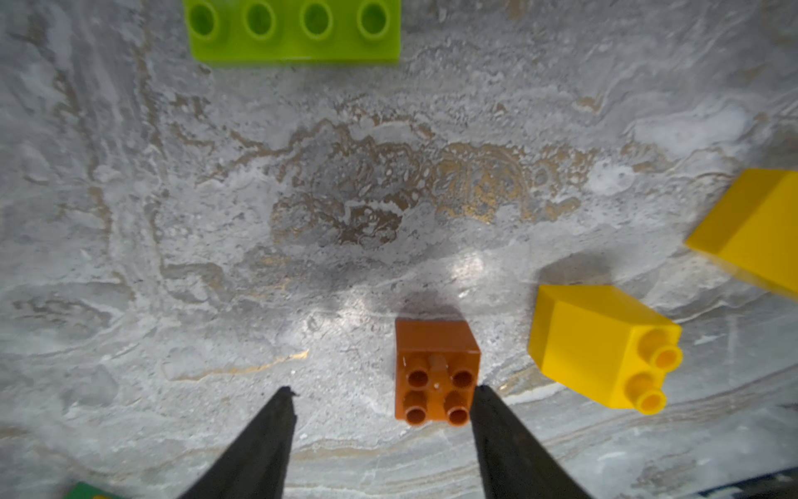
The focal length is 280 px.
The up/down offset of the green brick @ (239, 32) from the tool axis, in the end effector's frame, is 10.3 cm up.
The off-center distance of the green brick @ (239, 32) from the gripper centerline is 4.5 cm left.
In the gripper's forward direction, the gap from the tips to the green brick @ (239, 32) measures 3.9 cm.
